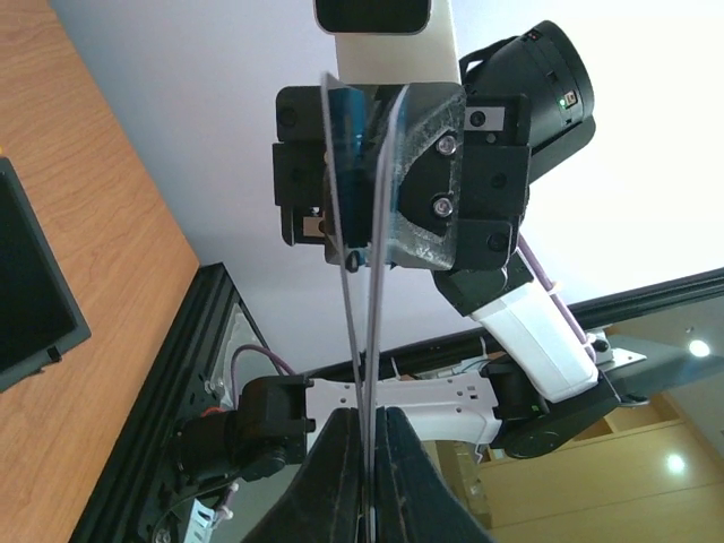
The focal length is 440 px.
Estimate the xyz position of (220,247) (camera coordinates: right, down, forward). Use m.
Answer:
(-0.214, -0.040, 0.684)

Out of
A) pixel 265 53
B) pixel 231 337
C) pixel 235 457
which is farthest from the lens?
pixel 231 337

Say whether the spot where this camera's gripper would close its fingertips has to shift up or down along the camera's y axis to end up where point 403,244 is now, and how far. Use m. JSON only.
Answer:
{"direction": "up", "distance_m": 0.042}

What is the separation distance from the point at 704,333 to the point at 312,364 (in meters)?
3.379

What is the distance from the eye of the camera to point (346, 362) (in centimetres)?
84.7

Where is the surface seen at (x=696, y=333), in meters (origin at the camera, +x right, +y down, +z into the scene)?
(2.388, 0.426, 3.093)

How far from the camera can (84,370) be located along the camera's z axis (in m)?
0.375

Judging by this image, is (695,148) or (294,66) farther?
(695,148)

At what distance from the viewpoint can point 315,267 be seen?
2.356ft

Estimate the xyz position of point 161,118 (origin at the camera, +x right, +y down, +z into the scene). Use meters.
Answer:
(-0.255, -0.200, 0.568)

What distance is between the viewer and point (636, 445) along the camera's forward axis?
10.893 ft

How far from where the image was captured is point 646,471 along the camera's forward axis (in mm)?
3198

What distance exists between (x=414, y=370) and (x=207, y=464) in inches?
18.73

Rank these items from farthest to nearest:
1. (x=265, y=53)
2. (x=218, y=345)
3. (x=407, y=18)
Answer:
(x=218, y=345) > (x=265, y=53) > (x=407, y=18)

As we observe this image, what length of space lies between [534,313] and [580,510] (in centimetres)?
353.1

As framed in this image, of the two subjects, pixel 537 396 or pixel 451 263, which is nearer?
pixel 451 263

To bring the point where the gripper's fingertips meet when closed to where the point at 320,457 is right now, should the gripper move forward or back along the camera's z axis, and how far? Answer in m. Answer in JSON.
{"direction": "back", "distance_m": 0.025}

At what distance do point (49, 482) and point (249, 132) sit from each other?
1.444ft

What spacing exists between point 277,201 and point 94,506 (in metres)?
0.314

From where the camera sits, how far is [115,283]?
44.7cm

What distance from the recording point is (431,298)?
0.774 meters

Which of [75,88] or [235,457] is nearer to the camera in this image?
[235,457]

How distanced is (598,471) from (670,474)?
0.475 metres

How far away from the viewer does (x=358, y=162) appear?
0.096 meters

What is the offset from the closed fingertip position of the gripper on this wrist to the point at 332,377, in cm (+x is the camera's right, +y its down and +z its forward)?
(-5.1, 16.4, 74.9)

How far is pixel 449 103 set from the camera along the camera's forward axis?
0.139 m

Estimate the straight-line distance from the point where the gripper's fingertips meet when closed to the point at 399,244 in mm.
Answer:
50
